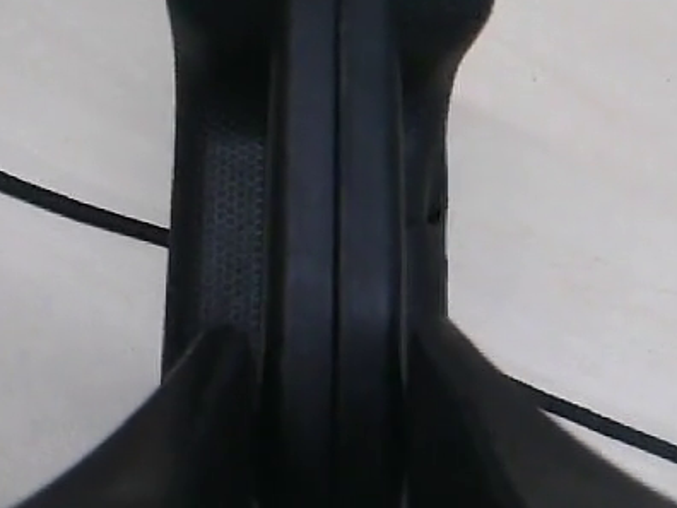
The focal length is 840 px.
### Report the depth value at the point at 173,464. [inches] No need to be exact.
3in.

### Who is nearer to the camera, the point at 144,125 or the point at 467,29?
The point at 467,29.

### I'm checking: the case at 335,153 further than 10in from the camera?
No.

### Say the depth of the point at 62,358. [inches] No need to be exact.
13in.

### Determine whether the point at 332,295 is located at a distance greater than 9in from the camera.
No.

### When you look at this photo, can you tell me which of the two, the point at 546,257 or the point at 224,43, is positioned farther away from the camera that took it?
The point at 546,257.

### Not the pixel distance, the real one: how far is the case at 335,153 from the point at 546,257? [inches] No need to be exact.
10in.

